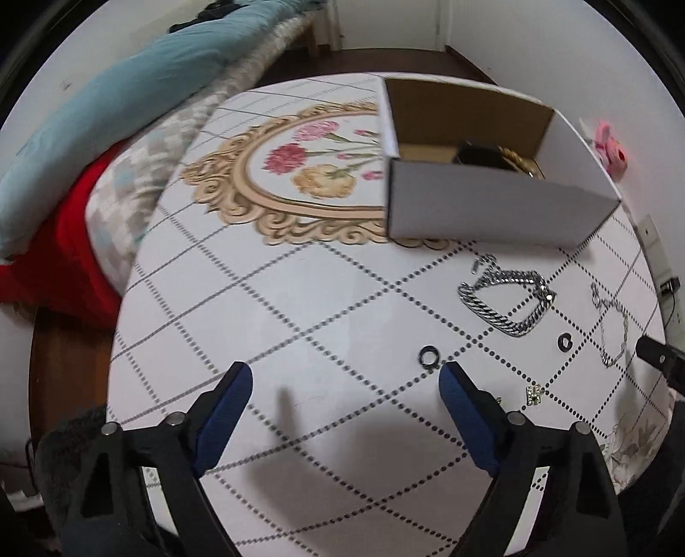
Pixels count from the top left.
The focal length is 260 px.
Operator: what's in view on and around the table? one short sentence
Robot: A white box with a few items inside, a chunky silver chain, a thinner chain, two dark rings and a few tiny shiny pieces on a patterned tabletop, with bedding behind.
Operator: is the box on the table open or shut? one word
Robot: open
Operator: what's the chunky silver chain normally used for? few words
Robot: worn as jewelry
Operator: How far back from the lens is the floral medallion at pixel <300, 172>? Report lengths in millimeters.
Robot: about 214 mm
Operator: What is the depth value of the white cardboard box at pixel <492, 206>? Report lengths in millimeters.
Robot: about 133 mm
